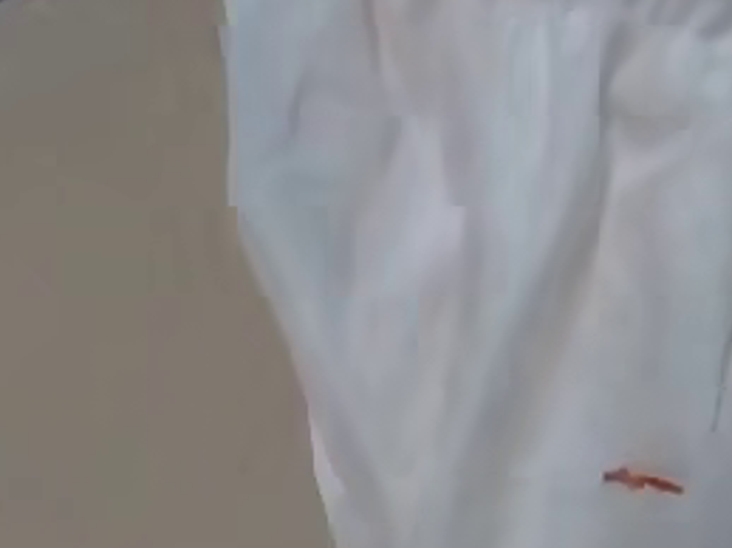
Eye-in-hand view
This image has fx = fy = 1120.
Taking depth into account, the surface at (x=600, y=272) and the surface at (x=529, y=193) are 0.4 in apart.
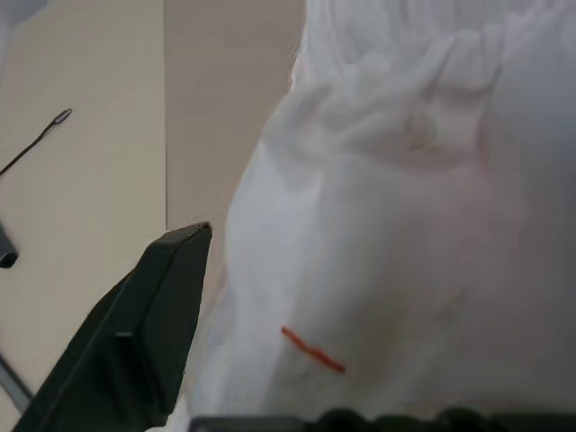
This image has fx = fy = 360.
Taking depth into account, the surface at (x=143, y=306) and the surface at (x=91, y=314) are 0.4 in apart.
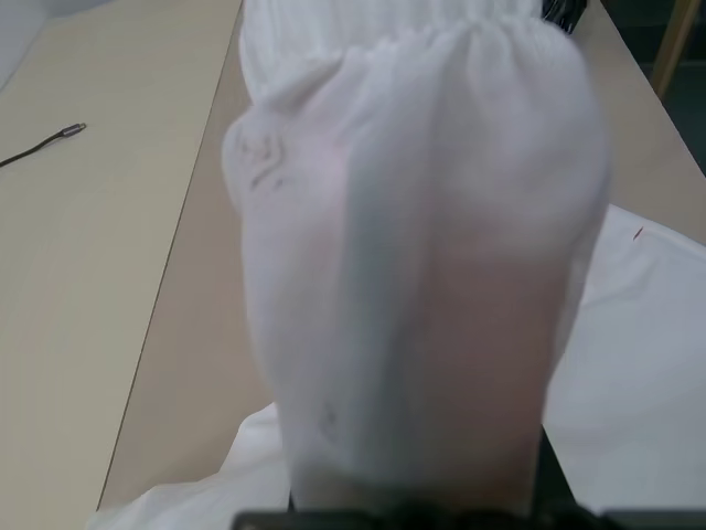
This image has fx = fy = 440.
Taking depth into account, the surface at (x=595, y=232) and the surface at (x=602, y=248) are 8.7 in apart.
